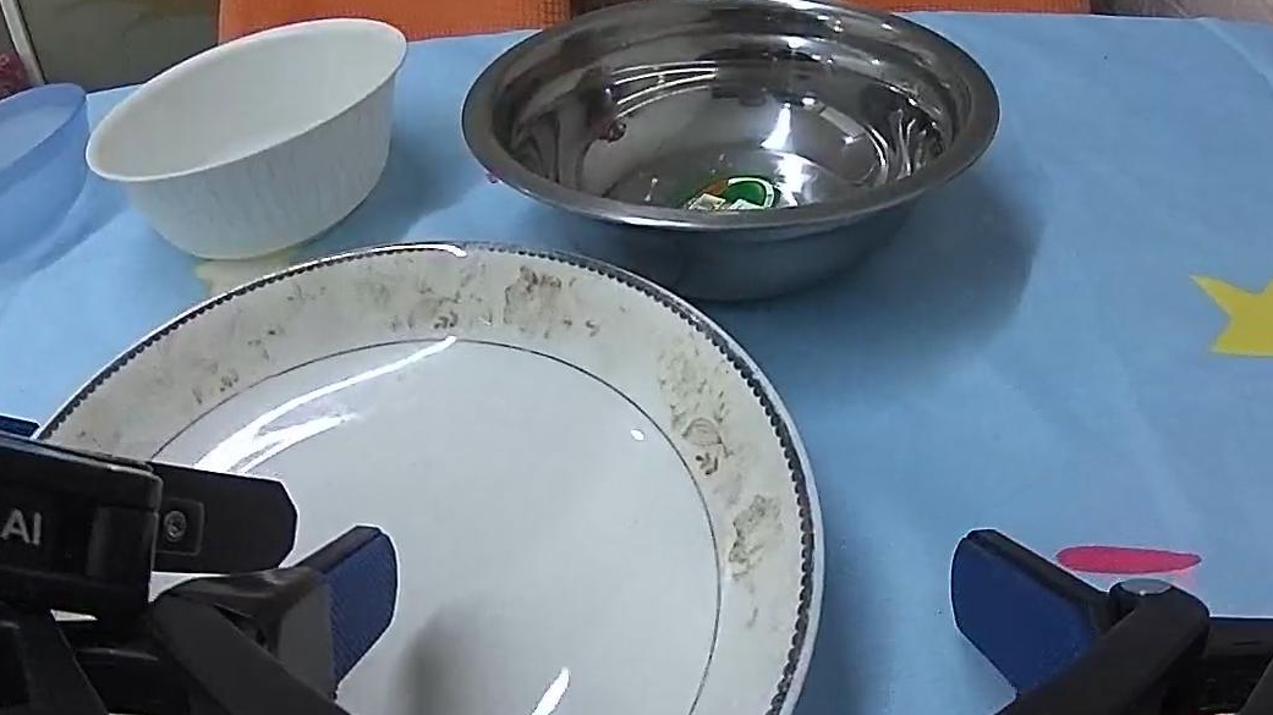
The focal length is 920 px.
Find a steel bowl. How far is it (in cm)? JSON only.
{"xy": [656, 117], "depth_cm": 28.5}
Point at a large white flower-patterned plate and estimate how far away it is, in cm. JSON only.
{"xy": [588, 487], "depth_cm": 18.8}
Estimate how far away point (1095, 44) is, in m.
0.36
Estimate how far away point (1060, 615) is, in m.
0.10
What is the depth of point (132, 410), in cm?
19.3
